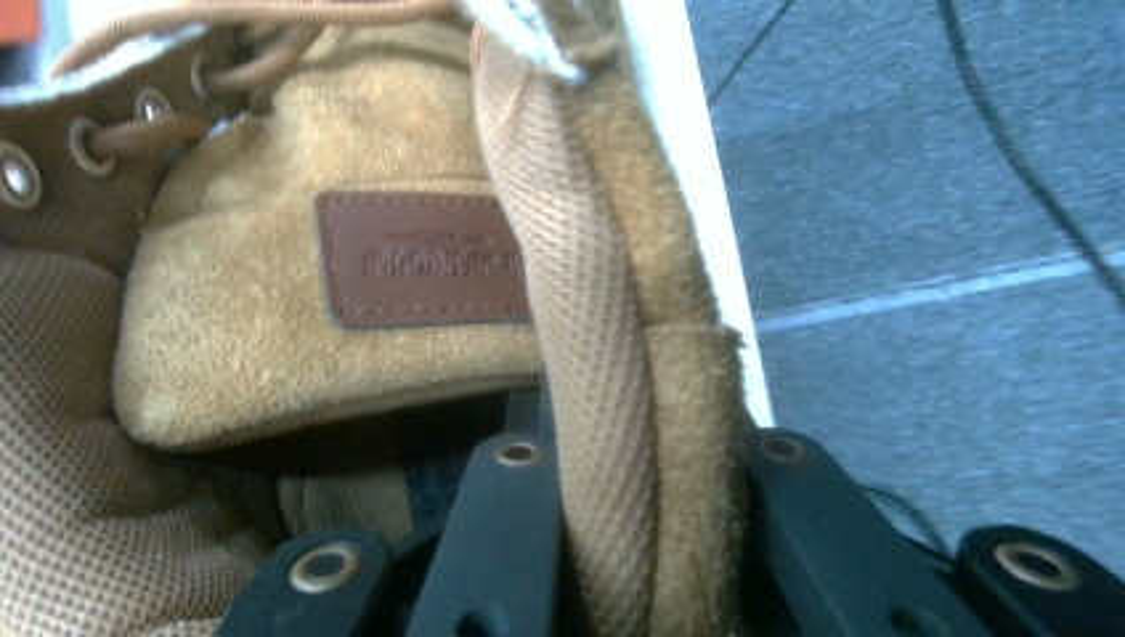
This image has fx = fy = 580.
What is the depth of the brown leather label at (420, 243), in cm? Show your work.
True size: about 2.3 cm
Endpoints: (419, 194), (424, 324)
Size in the image = sqrt((424 - 419)^2 + (324 - 194)^2) = 130 px
Distance from the camera = focal length * true size / size in the image = 580 * 2.3 / 130 = 10.3 cm
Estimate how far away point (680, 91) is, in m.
0.193
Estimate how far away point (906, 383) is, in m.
0.818
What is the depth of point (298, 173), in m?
0.098
